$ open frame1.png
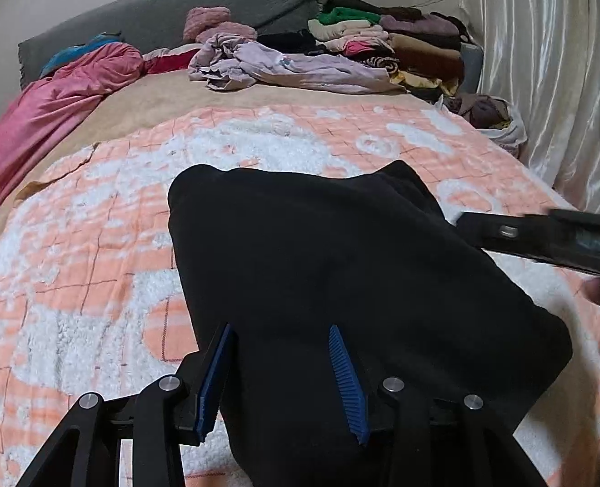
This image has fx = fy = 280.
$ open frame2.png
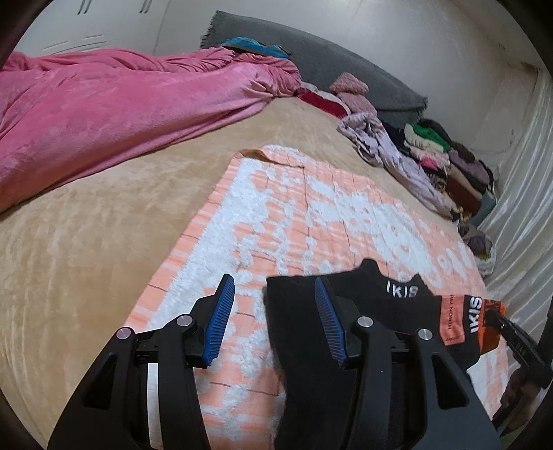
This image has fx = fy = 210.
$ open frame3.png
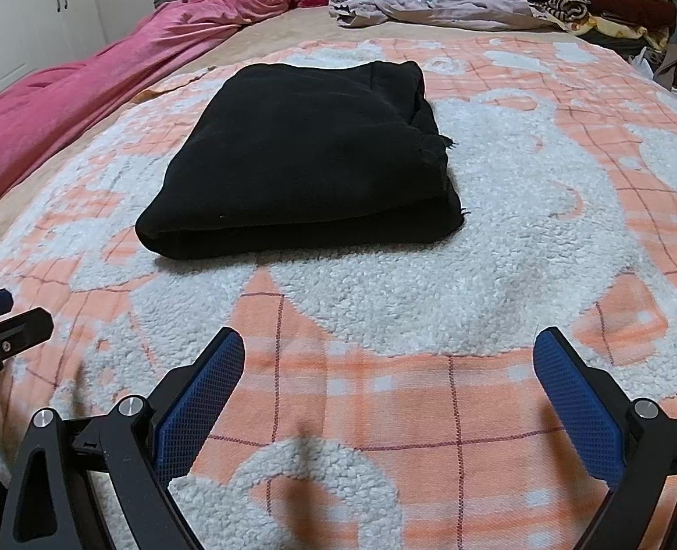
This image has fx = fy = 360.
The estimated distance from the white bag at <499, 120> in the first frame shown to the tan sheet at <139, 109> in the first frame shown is 1589 millimeters.
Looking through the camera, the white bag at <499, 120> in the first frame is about 1095 millimeters away.
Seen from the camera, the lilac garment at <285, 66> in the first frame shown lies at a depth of 717 millimeters.
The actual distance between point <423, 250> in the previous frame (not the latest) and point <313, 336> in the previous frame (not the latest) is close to 420 millimeters.
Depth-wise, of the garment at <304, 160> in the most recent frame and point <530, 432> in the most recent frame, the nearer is point <530, 432> in the most recent frame.
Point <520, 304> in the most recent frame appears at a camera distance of 157 millimeters.
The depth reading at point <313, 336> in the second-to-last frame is 186 millimeters.
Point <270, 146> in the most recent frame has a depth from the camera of 199 millimeters.
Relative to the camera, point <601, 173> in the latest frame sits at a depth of 206 millimeters.
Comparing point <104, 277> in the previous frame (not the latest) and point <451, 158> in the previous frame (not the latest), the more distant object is point <451, 158> in the previous frame (not the latest).
